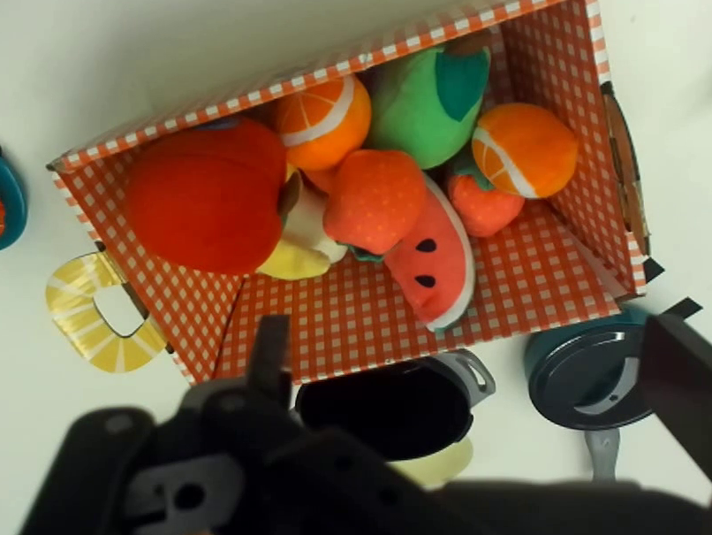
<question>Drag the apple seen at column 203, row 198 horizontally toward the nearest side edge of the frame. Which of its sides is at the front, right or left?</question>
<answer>left</answer>
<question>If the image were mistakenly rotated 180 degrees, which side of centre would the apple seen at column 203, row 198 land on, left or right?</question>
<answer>right</answer>
